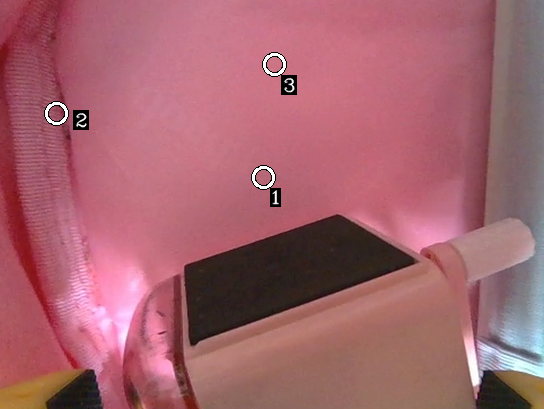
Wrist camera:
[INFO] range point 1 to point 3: 3.6 centimeters.
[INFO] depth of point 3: 14.6 centimeters.
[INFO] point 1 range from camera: 15.0 centimeters.
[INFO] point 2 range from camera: 13.4 centimeters.
